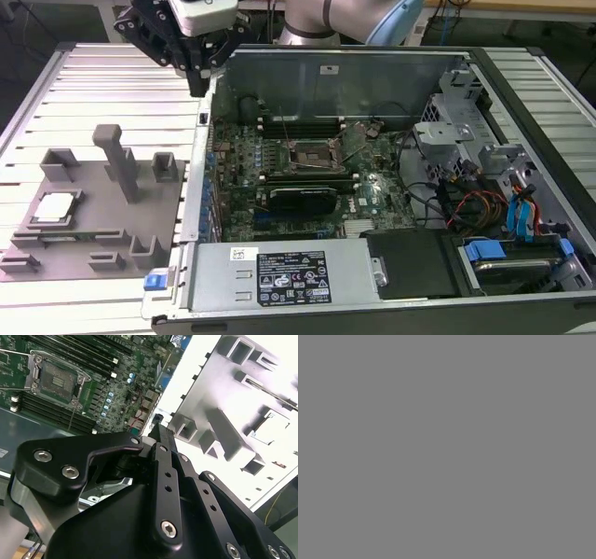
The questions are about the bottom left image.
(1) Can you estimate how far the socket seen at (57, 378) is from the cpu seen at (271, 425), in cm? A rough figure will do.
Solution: Around 40 centimeters.
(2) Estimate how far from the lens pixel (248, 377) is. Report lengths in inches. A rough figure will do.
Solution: Around 12 inches.
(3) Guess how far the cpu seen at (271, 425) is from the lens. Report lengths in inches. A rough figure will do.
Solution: Around 14 inches.
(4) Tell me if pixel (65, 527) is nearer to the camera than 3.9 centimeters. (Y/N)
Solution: N.
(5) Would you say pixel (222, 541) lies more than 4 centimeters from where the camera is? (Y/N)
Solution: Y.
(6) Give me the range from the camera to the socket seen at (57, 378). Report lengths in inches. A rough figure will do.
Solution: Around 13 inches.
